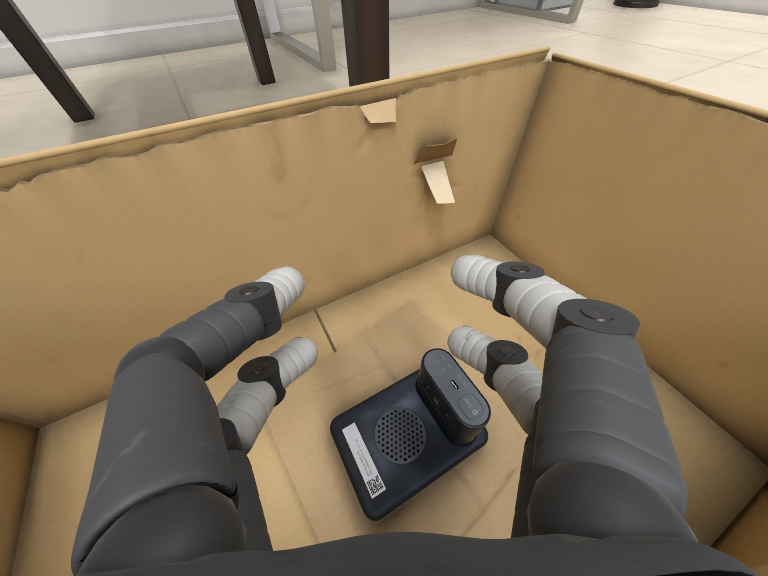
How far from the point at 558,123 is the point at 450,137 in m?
0.124

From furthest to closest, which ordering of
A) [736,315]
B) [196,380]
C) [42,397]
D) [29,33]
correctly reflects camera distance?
1. [29,33]
2. [42,397]
3. [736,315]
4. [196,380]

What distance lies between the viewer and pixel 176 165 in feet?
0.698

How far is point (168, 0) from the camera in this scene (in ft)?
4.093

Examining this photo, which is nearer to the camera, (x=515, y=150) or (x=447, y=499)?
(x=447, y=499)

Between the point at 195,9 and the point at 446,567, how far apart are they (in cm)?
199.5

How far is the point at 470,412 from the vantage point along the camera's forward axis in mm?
234

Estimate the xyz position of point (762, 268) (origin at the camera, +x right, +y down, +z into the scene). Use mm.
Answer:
(299, -15, 230)

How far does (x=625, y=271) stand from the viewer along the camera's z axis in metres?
0.322

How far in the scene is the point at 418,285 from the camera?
42.5 cm

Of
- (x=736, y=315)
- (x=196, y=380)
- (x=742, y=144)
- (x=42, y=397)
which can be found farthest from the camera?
(x=42, y=397)

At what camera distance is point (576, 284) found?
0.383 m

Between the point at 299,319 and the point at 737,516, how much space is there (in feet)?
1.551

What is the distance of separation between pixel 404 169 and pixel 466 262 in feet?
0.748

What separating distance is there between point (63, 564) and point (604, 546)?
1.362 ft

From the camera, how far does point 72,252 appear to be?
218mm

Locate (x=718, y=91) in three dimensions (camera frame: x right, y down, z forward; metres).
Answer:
(1.035, -0.608, 0.900)

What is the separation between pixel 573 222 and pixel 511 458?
27.7 cm

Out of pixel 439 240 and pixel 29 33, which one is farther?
pixel 29 33

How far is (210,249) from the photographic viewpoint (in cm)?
26.9

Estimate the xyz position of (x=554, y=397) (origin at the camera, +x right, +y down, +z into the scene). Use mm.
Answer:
(32, 21, 55)

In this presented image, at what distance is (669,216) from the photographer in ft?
0.881
